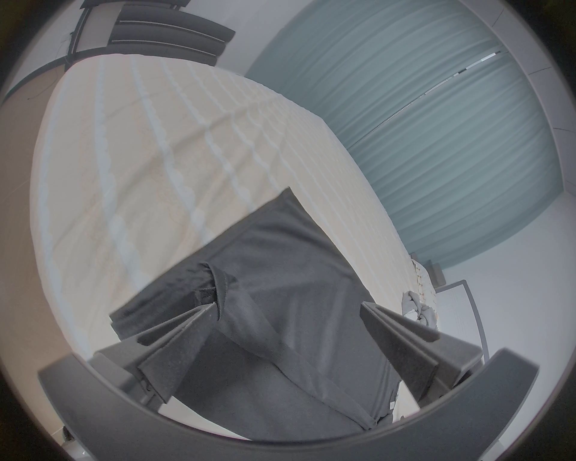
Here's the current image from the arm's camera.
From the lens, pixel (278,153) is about 12.3in away.
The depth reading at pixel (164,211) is 5.0in.
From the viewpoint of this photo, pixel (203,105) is 8.7in away.
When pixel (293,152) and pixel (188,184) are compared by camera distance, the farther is pixel (293,152).
